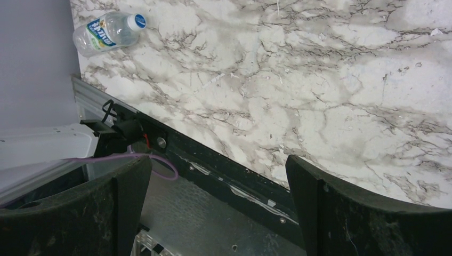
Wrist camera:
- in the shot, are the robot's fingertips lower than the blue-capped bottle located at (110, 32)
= yes
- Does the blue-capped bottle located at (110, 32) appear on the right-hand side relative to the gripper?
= no
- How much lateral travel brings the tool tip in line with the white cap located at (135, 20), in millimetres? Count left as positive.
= 163
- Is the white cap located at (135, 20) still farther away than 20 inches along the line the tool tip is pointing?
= no
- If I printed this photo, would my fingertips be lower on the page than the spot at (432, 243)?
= no
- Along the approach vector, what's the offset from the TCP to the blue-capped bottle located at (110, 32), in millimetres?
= 352
